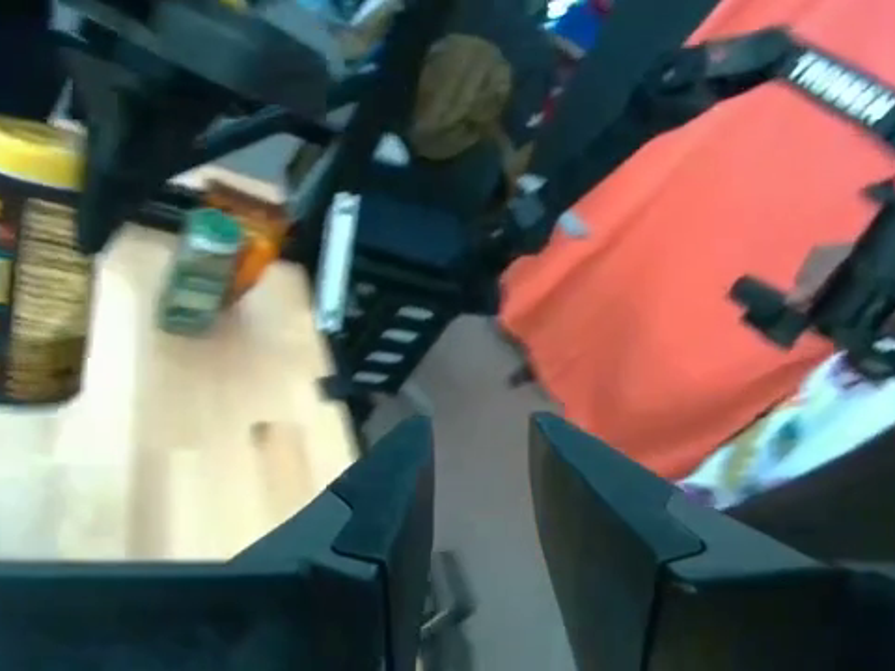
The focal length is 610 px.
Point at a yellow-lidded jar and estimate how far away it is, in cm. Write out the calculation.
Position in the image: (25, 317)
Edges: (18, 405), (32, 122)
Span in pixels = sqrt((32 - 18)^2 + (405 - 122)^2) = 283 px
Actual span: about 11.1 cm
Distance = focal length * actual span / span in pixels = 610 * 11.1 / 283 = 23.9 cm
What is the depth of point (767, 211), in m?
1.78
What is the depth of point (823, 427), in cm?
152.3
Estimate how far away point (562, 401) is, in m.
2.41
